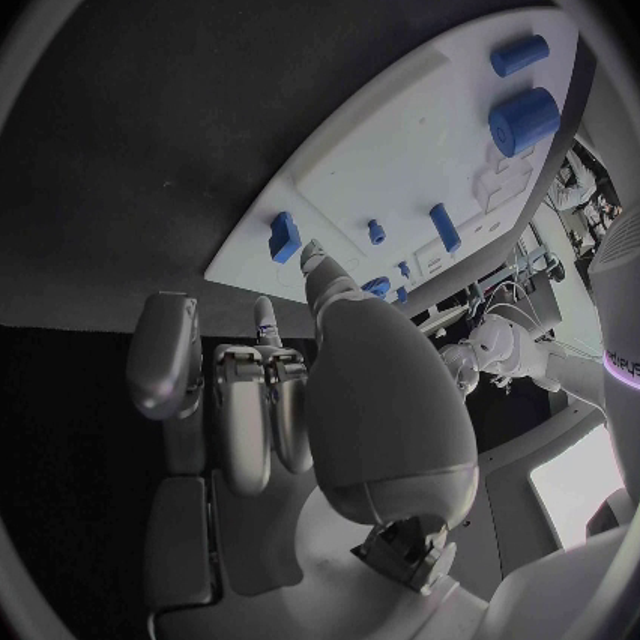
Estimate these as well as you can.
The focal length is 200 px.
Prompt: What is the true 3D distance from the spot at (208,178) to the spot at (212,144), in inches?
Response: Around 0.8 inches.

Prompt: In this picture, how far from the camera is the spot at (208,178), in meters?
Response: Around 0.101 meters.

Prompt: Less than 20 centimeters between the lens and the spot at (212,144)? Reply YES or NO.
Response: YES.

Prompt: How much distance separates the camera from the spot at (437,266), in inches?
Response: Around 12.7 inches.

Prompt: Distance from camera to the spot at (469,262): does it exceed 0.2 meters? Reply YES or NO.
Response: YES.

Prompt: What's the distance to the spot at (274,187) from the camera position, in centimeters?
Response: Around 11.8 centimeters.

